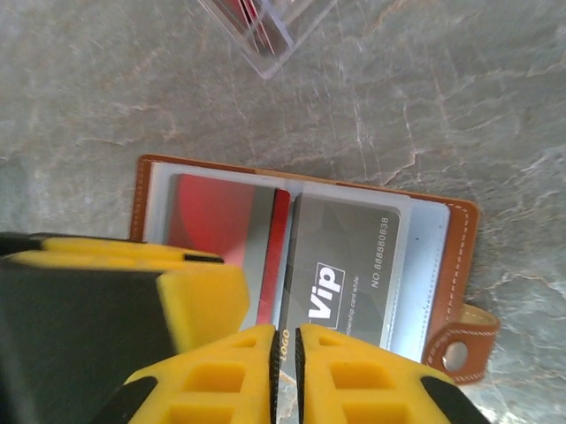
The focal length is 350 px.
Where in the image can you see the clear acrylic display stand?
(265, 30)

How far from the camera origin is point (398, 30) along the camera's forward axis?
14.7cm

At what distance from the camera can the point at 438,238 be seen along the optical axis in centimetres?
12.7

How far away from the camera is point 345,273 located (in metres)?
0.141

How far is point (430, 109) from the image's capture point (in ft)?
0.468

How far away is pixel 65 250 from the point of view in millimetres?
112

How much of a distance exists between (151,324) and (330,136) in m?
0.115

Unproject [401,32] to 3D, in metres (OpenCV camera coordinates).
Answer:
(0.049, -0.076, 0.147)

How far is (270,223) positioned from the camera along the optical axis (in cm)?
16.0

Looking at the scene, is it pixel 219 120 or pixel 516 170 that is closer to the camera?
pixel 516 170

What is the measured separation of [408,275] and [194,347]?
0.080 metres

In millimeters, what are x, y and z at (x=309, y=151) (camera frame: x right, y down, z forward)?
(11, -28, 168)

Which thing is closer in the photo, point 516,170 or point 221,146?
point 516,170

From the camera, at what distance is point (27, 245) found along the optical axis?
0.357 feet

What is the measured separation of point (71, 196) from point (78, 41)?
0.376 feet

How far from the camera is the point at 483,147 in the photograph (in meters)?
0.134

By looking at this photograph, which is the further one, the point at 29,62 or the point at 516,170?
the point at 29,62

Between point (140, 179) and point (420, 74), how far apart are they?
137mm
